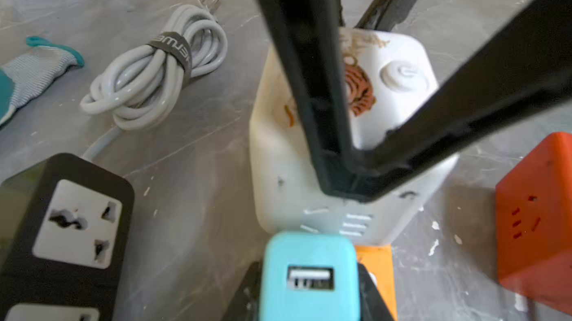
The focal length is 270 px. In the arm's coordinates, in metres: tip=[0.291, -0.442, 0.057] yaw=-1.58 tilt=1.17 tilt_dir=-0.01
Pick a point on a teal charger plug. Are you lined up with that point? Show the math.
Teal charger plug: at (309, 300)
Spot straight below the gripper: (302, 278)
Gap right in the image ≈ 0.001 m
Gap up in the image ≈ -0.010 m
Image right, in the arm's axes = (cos(yaw), sin(yaw)) = (cos(-1.58), sin(-1.58)) = (-0.009, -1.000)
Image up, in the arm's axes = (-sin(yaw), cos(yaw)) = (1.000, -0.009)
Move = gap right × image right + gap up × image up = 0.001 × (-0.009, -1.000) + (-0.010) × (1.000, -0.009) = (-0.010, -0.001) m
Target = tip + move = (0.291, -0.442) + (-0.010, -0.001) = (0.281, -0.443) m
Distance to move = √((-0.010)² + (-0.001)²) = 0.010 m
Lined up (within 0.02 m)? 0.010 < 0.02, so yes
